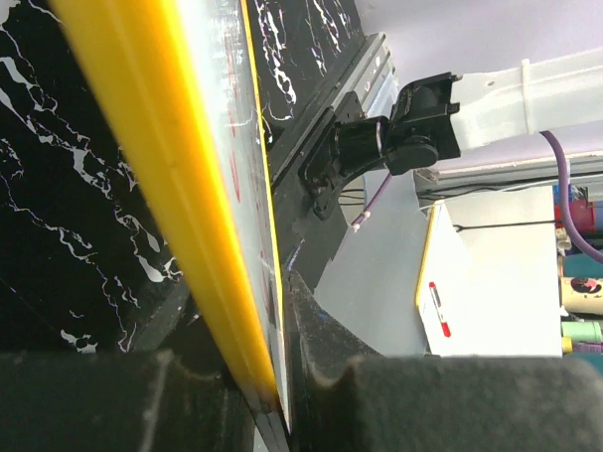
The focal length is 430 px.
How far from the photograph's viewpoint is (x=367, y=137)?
0.486 m

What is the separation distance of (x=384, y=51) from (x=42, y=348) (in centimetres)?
67.1

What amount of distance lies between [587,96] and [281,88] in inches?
10.71

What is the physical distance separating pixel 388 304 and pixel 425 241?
9.60 inches

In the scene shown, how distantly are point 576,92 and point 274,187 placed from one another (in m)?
0.273

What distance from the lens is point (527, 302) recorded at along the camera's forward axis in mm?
2682

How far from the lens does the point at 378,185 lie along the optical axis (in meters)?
0.654

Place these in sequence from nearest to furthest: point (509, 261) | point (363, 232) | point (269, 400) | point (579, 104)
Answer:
point (269, 400) < point (579, 104) < point (363, 232) < point (509, 261)

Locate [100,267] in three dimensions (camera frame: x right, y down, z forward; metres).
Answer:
(-0.120, 0.025, 0.250)

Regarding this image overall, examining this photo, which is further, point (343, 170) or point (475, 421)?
point (343, 170)

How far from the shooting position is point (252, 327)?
6.4 cm

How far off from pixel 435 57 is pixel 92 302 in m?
0.661

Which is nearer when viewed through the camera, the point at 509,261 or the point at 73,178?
the point at 73,178

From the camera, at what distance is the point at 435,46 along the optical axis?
70.0cm

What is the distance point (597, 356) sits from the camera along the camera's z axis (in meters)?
2.237

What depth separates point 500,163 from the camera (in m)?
0.761

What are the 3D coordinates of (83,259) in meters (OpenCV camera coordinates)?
(-0.126, 0.020, 0.241)

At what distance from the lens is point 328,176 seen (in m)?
0.495

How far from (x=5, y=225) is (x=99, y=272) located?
59mm

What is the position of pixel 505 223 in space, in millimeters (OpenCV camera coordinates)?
(1476, -21, 3196)

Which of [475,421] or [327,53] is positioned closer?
[475,421]

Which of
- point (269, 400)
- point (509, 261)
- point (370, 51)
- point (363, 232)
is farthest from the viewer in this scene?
point (509, 261)

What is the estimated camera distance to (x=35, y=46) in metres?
0.224
